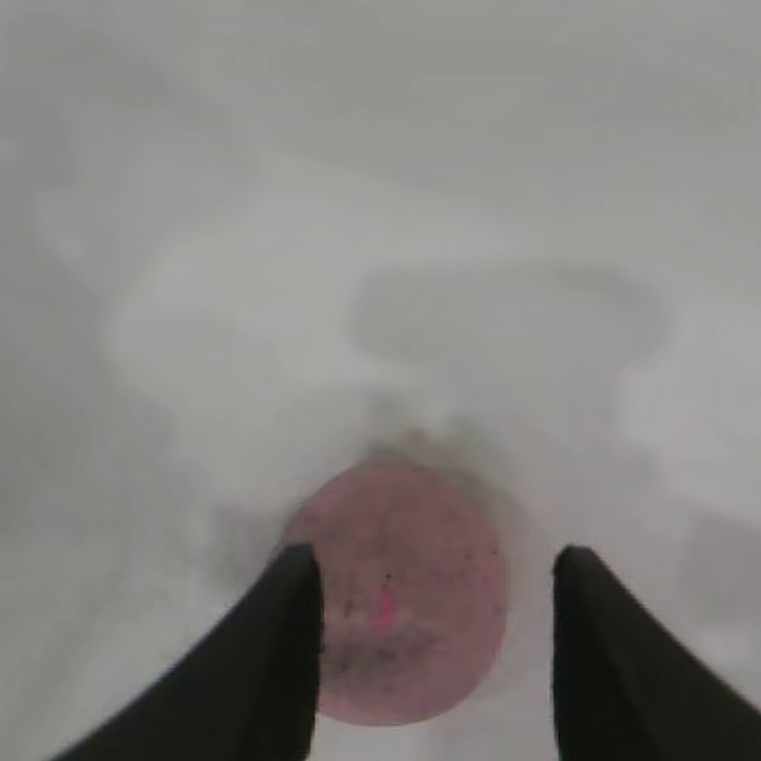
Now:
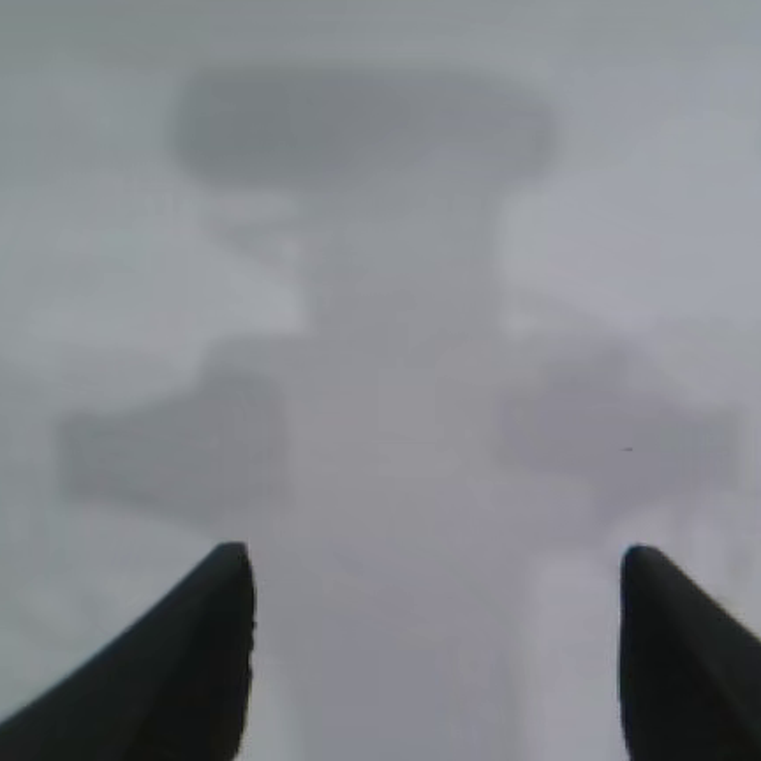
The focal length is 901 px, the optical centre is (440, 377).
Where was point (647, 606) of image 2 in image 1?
on the gripper
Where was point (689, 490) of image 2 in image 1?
out of view
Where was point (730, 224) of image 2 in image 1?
out of view
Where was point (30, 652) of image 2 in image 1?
out of view
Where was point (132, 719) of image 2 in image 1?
on the gripper
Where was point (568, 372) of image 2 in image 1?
out of view
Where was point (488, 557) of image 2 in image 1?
out of view
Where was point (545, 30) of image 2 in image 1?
out of view
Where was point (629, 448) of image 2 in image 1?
out of view
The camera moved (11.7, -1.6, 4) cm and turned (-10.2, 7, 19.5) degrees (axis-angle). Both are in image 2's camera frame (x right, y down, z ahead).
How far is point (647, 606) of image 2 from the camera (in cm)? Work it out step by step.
Match in image 1: it moves with the camera, so can't triangulate
Depth ~ 10.7 cm
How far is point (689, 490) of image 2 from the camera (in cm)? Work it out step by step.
Match in image 1: out of view, so can't triangulate
Depth ~ 22.9 cm
